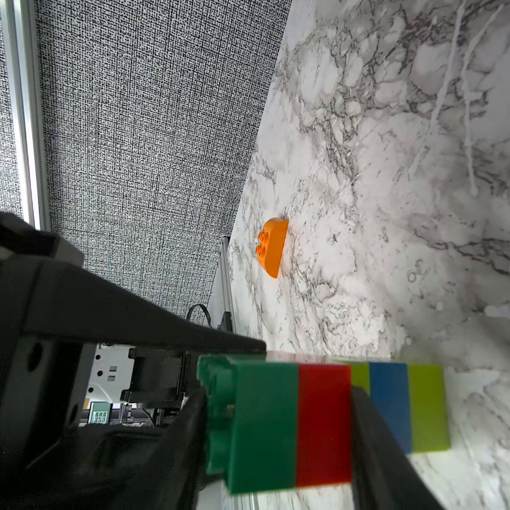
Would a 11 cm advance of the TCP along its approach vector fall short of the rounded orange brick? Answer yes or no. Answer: Yes.
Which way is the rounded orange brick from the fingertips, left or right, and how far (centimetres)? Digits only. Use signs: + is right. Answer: -0.3
